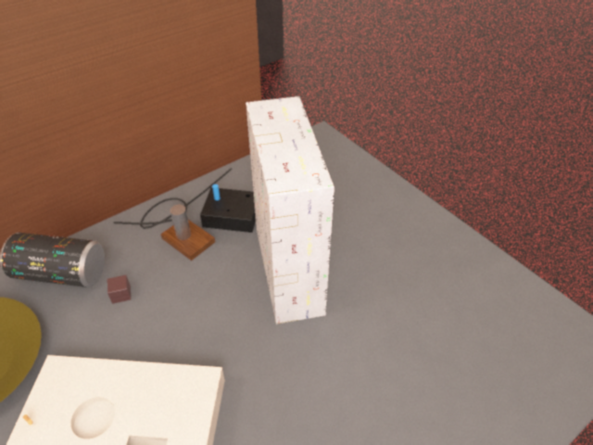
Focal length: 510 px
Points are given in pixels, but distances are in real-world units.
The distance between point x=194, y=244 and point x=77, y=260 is 16 cm.
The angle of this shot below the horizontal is 46°.
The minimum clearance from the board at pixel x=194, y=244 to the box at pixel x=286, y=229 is 7 cm.
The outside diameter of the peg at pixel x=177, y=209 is 2 cm.
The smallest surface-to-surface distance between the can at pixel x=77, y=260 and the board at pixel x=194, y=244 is 9 cm.
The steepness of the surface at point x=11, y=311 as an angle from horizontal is 28°.
